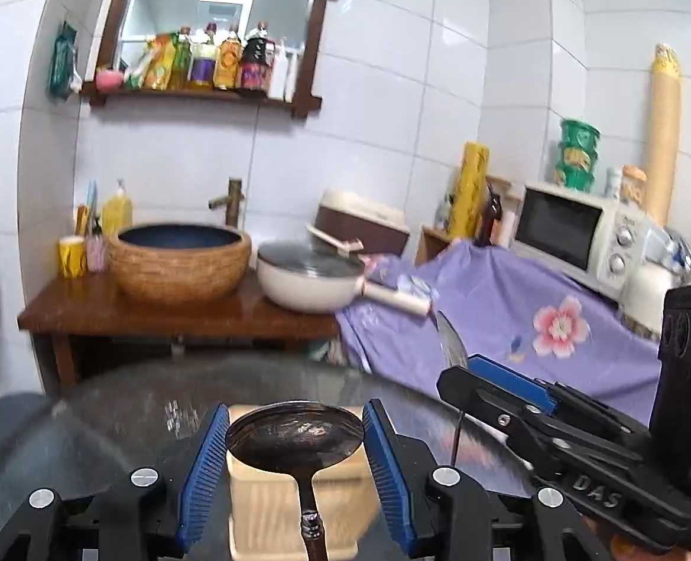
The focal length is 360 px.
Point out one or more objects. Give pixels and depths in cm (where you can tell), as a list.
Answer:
- white pot (310,278): 82.2 cm
- woven basin (180,266): 72.1 cm
- round glass table (74,449)
- cream utensil holder (292,514)
- dark ladle (295,440): 11.3 cm
- microwave (576,231): 87.6 cm

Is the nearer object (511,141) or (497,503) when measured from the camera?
(497,503)

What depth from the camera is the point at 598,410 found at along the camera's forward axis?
6.21 inches

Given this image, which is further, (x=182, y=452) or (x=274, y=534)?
(x=274, y=534)

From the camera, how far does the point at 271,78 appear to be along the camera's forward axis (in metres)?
0.96

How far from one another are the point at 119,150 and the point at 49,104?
0.32 meters

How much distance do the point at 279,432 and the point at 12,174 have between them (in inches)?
34.05

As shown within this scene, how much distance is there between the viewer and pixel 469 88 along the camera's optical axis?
1294 millimetres

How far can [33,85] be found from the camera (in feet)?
1.65

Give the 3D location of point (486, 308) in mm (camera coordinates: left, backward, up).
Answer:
(-404, -981, -72)

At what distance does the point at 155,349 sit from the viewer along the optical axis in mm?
1016

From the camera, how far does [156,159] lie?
98.8 cm

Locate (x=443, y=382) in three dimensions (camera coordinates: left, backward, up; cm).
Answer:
(-4.8, -16.3, -4.7)

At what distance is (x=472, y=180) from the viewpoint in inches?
47.91

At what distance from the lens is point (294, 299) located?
85.3 centimetres

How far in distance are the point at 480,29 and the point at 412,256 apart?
108.0cm

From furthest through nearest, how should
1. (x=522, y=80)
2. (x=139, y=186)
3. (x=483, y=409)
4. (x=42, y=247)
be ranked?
(x=522, y=80) > (x=139, y=186) > (x=42, y=247) > (x=483, y=409)

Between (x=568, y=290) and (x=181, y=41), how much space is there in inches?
50.39
